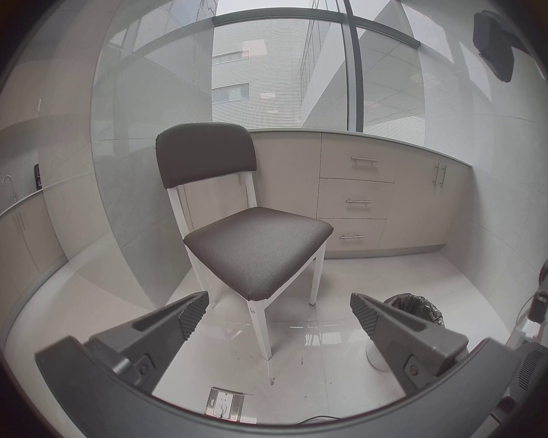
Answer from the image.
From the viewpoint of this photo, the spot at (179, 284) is 78.1 cm away.
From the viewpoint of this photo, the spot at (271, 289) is 27.4 cm away.
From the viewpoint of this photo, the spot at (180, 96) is 66.0 cm away.
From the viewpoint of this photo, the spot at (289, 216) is 55.3 cm away.
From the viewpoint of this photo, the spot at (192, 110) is 81.2 cm away.
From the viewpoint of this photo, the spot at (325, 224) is 49.1 cm away.
